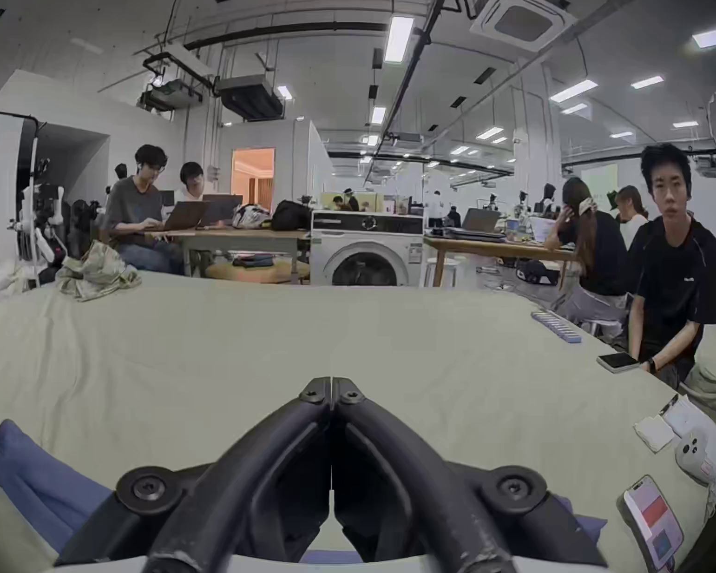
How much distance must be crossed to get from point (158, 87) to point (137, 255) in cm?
478.2

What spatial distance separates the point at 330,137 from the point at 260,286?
7.718m

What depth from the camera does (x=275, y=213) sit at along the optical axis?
4.440ft

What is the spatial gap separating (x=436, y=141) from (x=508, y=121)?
2.464 meters

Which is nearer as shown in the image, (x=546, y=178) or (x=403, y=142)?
(x=546, y=178)

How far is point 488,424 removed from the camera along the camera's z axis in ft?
1.072

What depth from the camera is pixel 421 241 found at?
130.4cm

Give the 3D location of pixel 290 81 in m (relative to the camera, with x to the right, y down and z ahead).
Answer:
(-1.759, -5.674, 5.676)

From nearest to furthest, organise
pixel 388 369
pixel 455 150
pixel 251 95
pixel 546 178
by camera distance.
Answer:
1. pixel 388 369
2. pixel 251 95
3. pixel 546 178
4. pixel 455 150

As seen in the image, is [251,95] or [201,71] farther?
[251,95]

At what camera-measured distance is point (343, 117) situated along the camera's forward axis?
695.2cm

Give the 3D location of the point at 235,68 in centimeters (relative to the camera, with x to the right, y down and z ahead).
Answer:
(-281.0, -518.2, 435.4)

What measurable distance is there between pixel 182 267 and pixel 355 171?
6.987 metres

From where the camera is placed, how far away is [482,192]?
7.177 meters

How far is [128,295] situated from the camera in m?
0.641

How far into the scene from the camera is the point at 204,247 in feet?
4.669

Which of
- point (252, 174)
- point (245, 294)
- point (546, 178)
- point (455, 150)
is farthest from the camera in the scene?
point (455, 150)

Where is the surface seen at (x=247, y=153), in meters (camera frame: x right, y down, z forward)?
(-2.604, -3.181, 5.414)

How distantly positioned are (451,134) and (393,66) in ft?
9.576

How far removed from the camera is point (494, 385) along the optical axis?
0.419m

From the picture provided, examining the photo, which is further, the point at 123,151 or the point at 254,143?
the point at 254,143

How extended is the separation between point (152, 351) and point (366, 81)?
819.9cm

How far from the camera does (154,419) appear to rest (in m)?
0.257
